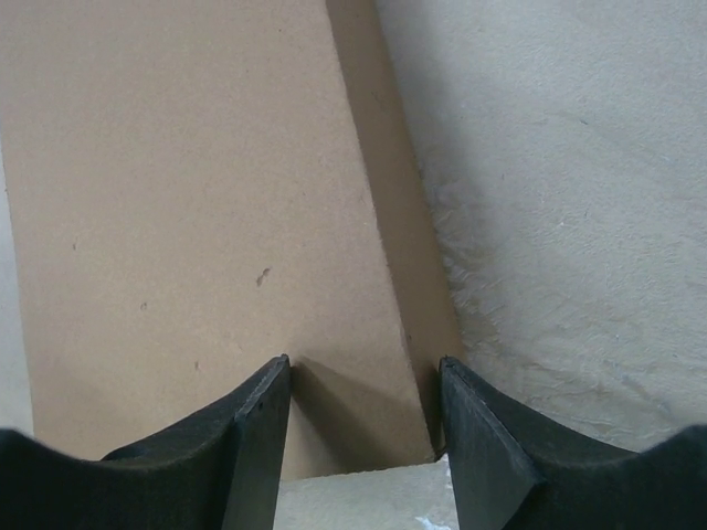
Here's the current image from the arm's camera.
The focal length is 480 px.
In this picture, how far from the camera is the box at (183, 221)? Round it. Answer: 17 centimetres
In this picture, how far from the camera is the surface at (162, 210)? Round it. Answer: 18 centimetres
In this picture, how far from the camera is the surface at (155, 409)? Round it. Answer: 18 centimetres
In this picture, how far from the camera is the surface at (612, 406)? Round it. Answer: 16 centimetres
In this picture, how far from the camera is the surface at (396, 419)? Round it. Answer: 13 centimetres
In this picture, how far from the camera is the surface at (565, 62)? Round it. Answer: 18 centimetres
